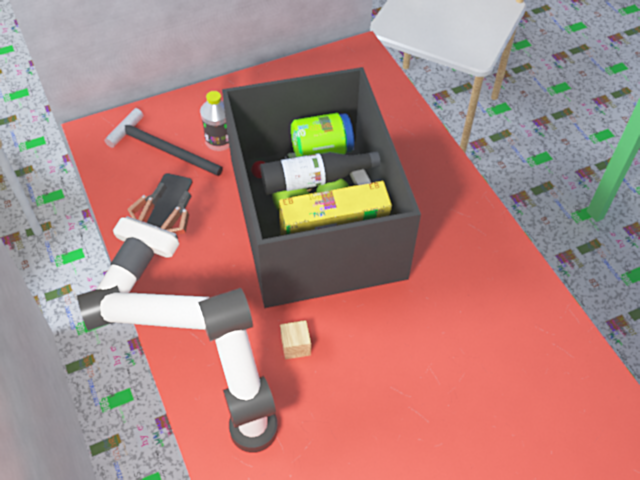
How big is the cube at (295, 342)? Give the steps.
True size ~ 6.2 cm
Opposite edges: (293, 323), (298, 356)
Size in the image = sqrt((298 - 293)**2 + (356 - 323)**2) = 33 px
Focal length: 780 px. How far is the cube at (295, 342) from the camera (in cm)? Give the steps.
Distance from the camera = focal length * true size / size in the image = 780 * 6.2 / 33 = 146.5 cm
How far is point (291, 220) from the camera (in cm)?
147.1
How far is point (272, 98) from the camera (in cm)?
163.3
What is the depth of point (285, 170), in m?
1.489
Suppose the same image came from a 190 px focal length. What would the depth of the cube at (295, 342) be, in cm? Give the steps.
Distance from the camera = focal length * true size / size in the image = 190 * 6.2 / 33 = 35.7 cm
